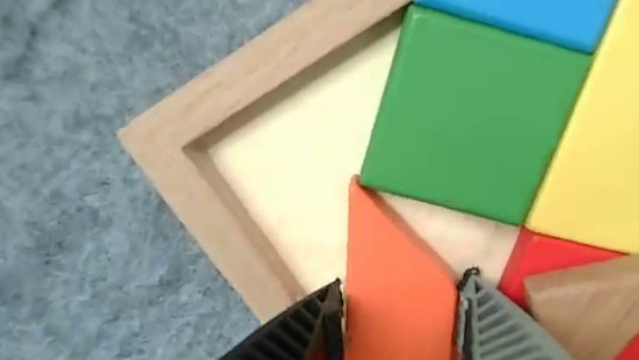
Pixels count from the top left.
- the green square @ (481, 115) real width: 3.5 cm.
- viewer distance to the tilted orange parallelogram @ (401, 278): 11.8 cm.
- the bare-wood triangle @ (609, 297) depth value: 10.7 cm.
- true distance the tilted orange parallelogram @ (401, 278) to the green square @ (481, 115): 4.0 cm.
